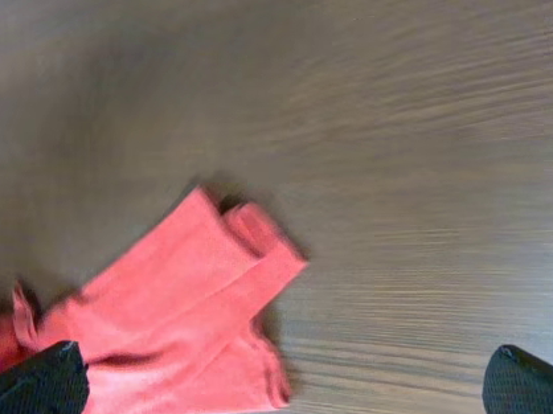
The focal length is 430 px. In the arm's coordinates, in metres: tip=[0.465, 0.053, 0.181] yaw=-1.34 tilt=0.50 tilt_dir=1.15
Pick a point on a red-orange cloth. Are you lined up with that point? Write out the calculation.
Red-orange cloth: at (159, 320)
Where the gripper would land: (409, 227)
Offset right in the picture ≈ -0.198 m
Offset up in the picture ≈ -0.094 m
Picture right, in the arm's axes = (cos(yaw), sin(yaw)) = (cos(-1.34), sin(-1.34)) = (0.229, -0.973)
Picture up, in the arm's axes = (-sin(yaw), cos(yaw)) = (0.973, 0.229)
Move = offset right × picture right + offset up × picture up = -0.198 × (0.229, -0.973) + (-0.094) × (0.973, 0.229) = (-0.137, 0.171) m
Goal = tip + move = (0.465, 0.053) + (-0.137, 0.171) = (0.328, 0.224) m
Distance to move = √((-0.137)² + 0.171²) = 0.219 m
Lined up (within 0.02 m)? 0.219 ≥ 0.02, so no
